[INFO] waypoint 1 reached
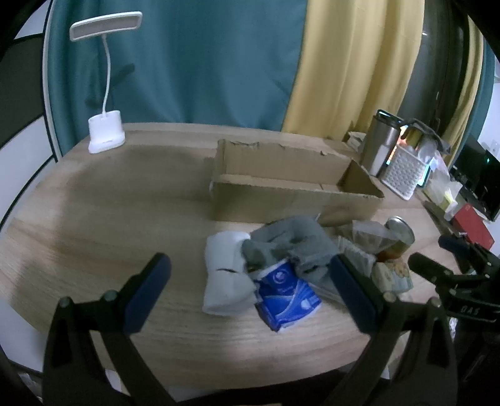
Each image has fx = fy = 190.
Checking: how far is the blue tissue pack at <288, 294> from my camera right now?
6.6 in

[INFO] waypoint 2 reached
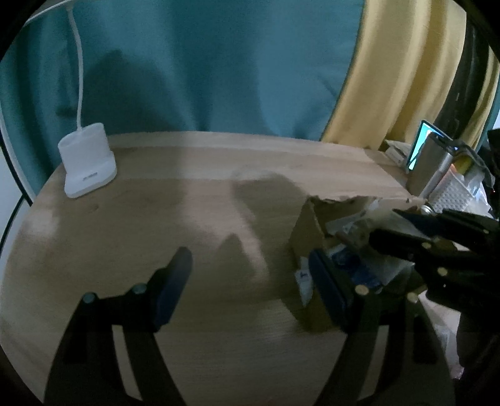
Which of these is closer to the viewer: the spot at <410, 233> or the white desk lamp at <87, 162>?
the spot at <410, 233>

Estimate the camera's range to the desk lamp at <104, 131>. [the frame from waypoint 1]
13.7 in

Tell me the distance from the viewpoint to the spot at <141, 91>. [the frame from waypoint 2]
11.0 in

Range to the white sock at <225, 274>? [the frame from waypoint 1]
6.6 in

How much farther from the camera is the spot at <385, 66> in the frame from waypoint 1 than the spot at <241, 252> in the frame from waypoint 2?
7.4 in

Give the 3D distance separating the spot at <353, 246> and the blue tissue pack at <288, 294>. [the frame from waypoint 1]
4.1 in

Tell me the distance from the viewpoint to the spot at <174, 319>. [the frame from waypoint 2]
5.5 in

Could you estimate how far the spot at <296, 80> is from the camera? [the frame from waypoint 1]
17.6 in

